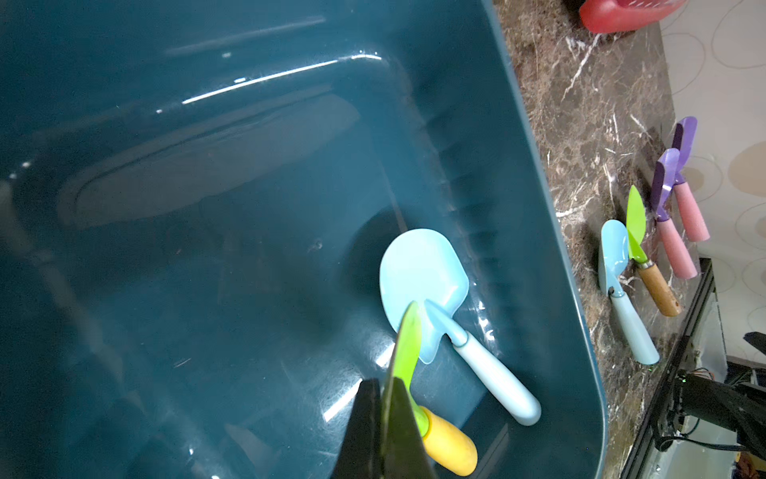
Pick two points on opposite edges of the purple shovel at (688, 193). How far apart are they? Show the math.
Physical size: about 20.4 cm
Edges: (681, 120), (694, 241)
Size in pixels = sqrt((694 - 681)^2 + (241 - 120)^2) = 122 px
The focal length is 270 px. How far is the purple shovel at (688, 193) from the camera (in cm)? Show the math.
Depth = focal length * physical size / size in pixels = 270 * 20.4 / 122 = 45.1 cm
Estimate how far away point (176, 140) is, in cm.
13.0
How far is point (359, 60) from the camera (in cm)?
16.6
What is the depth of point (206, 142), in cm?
13.6
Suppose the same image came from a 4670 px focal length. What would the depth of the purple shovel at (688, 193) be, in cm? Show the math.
Depth = focal length * physical size / size in pixels = 4670 * 20.4 / 122 = 780.9 cm
